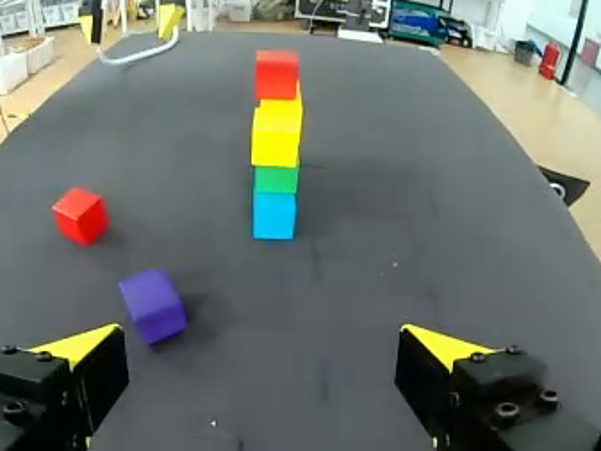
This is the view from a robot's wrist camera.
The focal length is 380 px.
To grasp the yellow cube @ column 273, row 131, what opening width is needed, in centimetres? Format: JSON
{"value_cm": 2.9}
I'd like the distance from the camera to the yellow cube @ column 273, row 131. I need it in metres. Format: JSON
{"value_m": 0.240}
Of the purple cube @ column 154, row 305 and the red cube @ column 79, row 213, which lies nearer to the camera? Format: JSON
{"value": "purple cube"}
